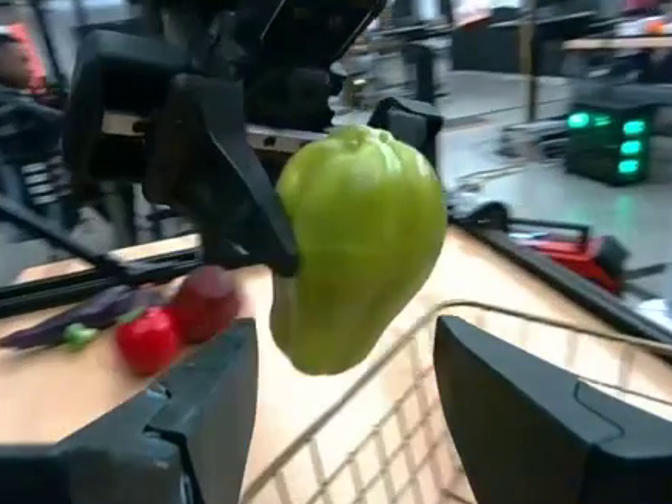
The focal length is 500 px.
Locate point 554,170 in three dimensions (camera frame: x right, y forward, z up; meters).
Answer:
(1.588, 3.818, 0.598)

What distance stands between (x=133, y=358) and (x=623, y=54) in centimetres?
391.7

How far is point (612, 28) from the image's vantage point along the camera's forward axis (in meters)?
3.70

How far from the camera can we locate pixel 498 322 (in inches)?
21.54

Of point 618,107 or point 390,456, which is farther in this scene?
point 618,107

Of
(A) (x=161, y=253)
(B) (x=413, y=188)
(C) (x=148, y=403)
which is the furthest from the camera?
(A) (x=161, y=253)

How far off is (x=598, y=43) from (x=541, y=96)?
24.13 inches

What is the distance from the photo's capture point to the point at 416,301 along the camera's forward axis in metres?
0.60

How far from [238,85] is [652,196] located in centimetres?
353.1

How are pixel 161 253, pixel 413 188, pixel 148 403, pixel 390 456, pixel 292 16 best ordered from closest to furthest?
pixel 148 403, pixel 413 188, pixel 292 16, pixel 390 456, pixel 161 253

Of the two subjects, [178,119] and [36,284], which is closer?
[178,119]

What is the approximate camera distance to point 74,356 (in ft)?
1.80

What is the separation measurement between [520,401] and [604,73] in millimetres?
4435

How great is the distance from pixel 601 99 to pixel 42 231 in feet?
12.04

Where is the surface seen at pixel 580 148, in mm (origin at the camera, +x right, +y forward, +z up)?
(1657, 3568, 704)

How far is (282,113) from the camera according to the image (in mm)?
243

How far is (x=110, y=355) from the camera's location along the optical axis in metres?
0.55

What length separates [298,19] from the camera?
230mm

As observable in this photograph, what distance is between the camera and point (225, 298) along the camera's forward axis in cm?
55.6

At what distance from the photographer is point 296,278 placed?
0.19 m

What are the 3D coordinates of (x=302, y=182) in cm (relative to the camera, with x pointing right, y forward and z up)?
(-1.2, 17.9, 2.5)

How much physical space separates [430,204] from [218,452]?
12.4 cm

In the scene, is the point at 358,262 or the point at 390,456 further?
the point at 390,456
